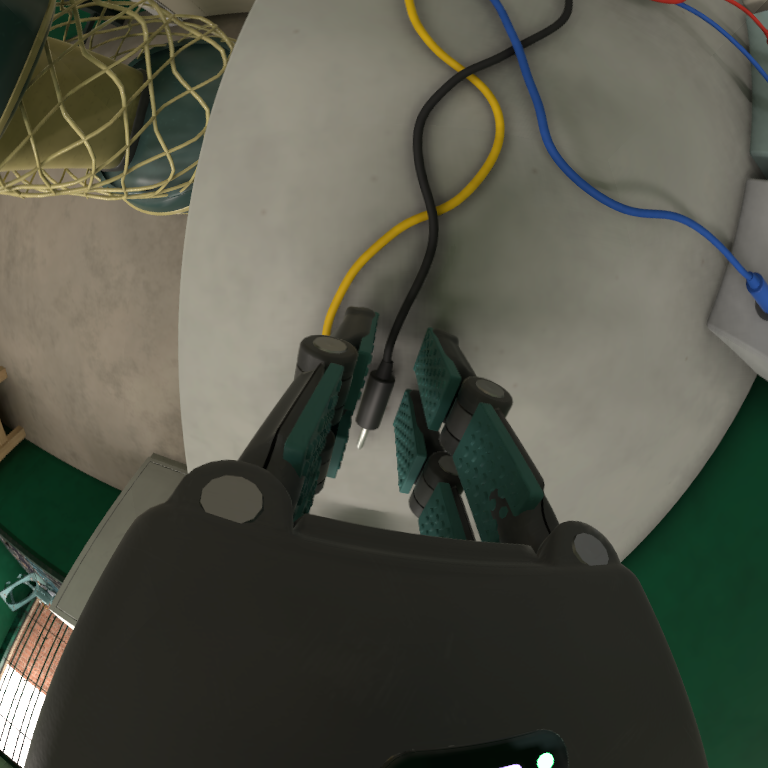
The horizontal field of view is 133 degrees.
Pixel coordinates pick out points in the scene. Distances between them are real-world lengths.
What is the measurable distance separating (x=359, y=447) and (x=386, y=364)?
2.01 inches

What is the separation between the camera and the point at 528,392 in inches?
6.67

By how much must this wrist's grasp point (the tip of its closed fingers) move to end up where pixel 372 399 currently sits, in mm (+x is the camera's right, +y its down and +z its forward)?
(-7, 4, 28)

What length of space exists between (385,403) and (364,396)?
0.011 metres

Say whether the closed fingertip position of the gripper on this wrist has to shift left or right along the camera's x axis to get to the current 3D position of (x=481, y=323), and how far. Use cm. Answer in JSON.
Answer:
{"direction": "right", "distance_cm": 4.5}

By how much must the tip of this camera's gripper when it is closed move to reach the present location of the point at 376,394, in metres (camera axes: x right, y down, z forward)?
(-0.005, 0.002, 0.026)

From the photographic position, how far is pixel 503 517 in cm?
6.1

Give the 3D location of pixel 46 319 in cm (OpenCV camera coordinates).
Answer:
(-159.2, -30.4, 95.9)

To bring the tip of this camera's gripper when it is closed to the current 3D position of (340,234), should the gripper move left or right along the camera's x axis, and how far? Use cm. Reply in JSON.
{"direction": "left", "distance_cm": 2.0}

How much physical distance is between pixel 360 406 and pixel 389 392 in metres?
0.017

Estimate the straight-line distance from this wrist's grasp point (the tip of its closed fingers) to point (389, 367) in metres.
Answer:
0.026

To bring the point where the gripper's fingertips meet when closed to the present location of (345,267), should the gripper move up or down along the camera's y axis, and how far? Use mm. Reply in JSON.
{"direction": "up", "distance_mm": 55}

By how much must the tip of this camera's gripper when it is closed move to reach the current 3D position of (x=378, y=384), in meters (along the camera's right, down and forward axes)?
(-0.004, -0.003, 0.024)

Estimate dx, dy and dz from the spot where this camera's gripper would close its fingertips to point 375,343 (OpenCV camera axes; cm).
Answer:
(-0.5, -2.2, 2.8)

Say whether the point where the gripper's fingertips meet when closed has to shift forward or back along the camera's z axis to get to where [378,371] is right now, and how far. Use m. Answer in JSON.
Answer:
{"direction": "forward", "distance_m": 0.025}

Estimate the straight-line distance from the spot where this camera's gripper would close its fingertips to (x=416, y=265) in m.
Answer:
0.058

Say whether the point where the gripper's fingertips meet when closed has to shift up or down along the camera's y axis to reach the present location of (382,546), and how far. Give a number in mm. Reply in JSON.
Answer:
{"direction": "down", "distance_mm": 19}

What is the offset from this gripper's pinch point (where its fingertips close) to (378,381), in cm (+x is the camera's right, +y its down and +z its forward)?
(-0.4, -0.4, 2.3)

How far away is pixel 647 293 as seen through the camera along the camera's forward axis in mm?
140

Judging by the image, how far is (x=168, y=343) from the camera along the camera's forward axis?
1039 mm
